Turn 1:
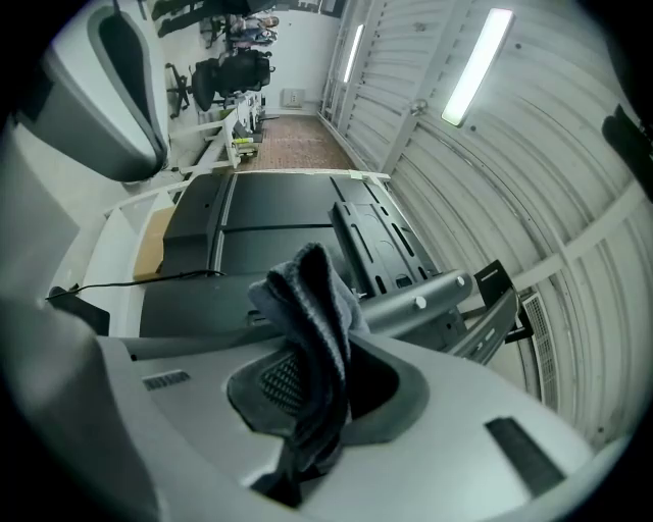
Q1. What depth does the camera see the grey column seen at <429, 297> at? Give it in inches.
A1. about 6 in

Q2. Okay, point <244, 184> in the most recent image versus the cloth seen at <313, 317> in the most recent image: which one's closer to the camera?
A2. the cloth seen at <313, 317> in the most recent image

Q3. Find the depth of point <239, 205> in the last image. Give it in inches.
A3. about 13 in

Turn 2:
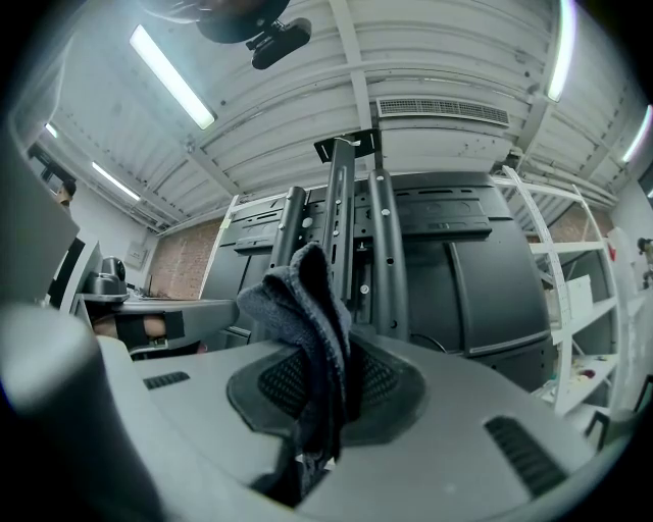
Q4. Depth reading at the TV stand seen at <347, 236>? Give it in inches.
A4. about 12 in

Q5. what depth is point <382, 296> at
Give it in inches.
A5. about 8 in

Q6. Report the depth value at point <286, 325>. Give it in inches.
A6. about 3 in

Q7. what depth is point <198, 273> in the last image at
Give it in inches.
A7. about 79 in

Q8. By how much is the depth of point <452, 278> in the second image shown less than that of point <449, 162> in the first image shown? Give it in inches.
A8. 38 in

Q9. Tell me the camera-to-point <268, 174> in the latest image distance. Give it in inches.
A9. about 78 in

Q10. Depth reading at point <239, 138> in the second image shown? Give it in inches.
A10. about 56 in

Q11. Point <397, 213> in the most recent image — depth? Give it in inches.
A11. about 10 in

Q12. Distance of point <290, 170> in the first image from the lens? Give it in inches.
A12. about 31 in

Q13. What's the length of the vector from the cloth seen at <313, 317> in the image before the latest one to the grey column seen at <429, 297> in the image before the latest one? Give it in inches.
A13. about 6 in

